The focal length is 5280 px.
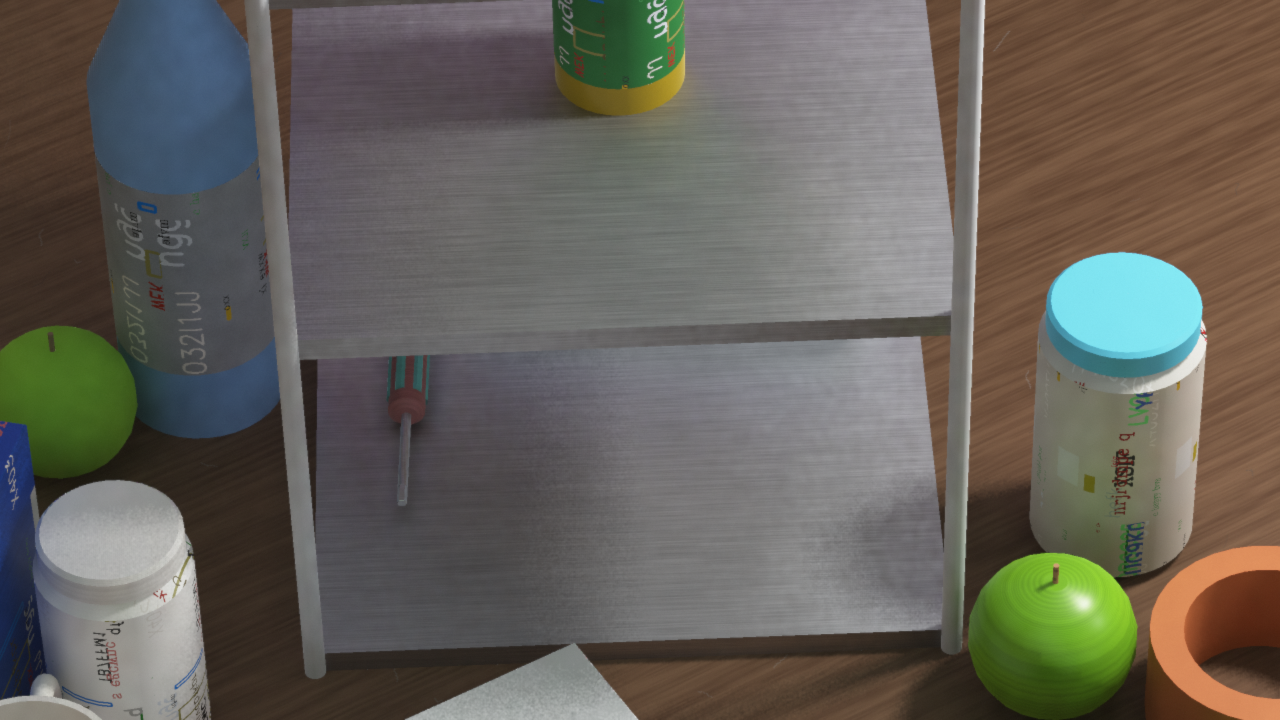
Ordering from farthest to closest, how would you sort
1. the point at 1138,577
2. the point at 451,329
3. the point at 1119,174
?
1. the point at 1119,174
2. the point at 1138,577
3. the point at 451,329

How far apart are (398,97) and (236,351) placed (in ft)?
0.56

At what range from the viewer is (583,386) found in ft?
7.95

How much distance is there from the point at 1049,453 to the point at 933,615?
3.44 inches

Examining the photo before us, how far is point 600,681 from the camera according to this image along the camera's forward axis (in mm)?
2253

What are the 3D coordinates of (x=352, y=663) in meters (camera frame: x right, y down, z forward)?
(-0.126, 0.133, 2.310)

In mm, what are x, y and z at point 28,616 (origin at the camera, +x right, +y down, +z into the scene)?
(-261, 109, 2252)

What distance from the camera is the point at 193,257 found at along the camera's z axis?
2342 mm

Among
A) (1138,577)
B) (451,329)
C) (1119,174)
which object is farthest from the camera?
(1119,174)

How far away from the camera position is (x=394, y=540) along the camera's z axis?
235.4cm

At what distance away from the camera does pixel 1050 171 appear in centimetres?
254.2

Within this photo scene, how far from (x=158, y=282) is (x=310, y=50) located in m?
0.13

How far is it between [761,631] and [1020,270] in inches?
10.79

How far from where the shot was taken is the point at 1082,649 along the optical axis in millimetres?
2239

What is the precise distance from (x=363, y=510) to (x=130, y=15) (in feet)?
0.83

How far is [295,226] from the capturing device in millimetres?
2225

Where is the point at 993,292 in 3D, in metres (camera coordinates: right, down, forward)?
(0.166, -0.032, 2.481)

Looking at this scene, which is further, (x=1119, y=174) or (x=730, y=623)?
(x=1119, y=174)

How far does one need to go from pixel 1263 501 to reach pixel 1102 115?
27.2 centimetres

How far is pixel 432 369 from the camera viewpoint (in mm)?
2433

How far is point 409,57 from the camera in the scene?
2304 millimetres

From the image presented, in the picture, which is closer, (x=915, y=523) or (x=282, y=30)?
(x=915, y=523)
